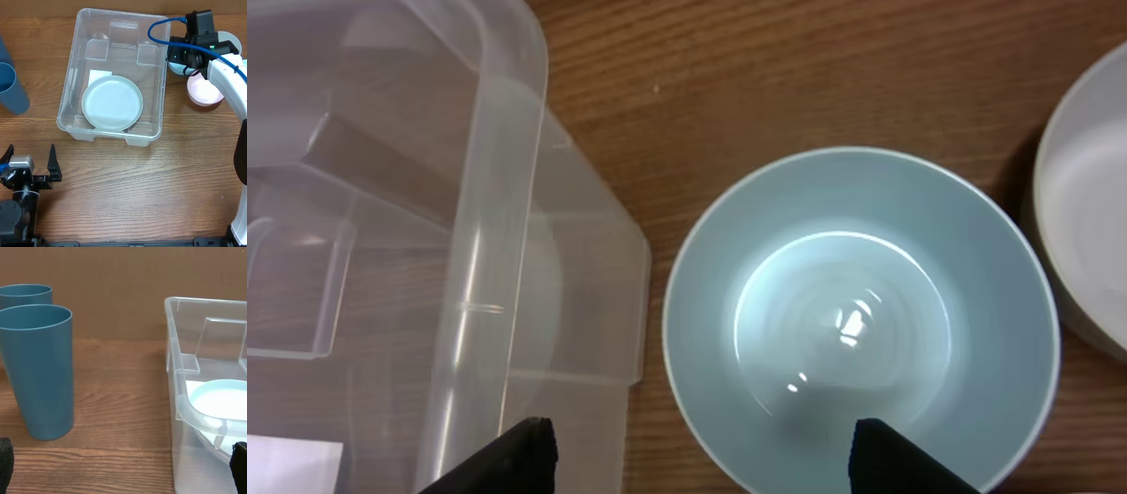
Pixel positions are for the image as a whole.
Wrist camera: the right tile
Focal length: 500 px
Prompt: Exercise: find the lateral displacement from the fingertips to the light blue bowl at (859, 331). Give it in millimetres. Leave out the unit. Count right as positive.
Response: 66

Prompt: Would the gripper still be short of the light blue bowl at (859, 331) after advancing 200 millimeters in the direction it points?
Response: no

